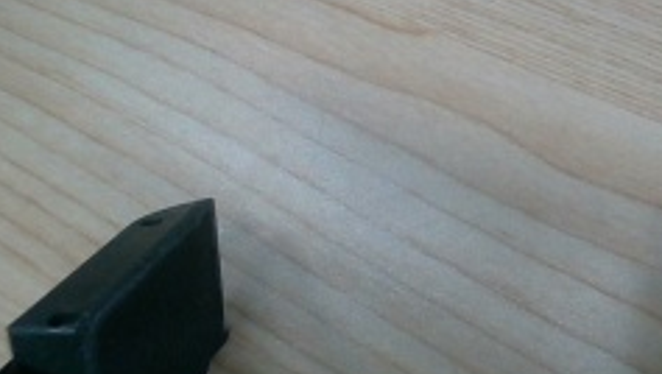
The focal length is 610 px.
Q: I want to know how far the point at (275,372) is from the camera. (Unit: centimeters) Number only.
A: 9.9
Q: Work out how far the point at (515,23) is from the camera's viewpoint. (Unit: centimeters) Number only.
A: 13.1
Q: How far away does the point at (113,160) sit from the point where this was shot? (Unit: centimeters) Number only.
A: 12.4
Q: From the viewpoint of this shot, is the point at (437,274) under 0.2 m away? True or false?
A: True.
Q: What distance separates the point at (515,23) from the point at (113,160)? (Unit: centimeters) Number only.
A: 8.8
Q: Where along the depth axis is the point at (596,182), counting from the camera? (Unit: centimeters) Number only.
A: 10.9
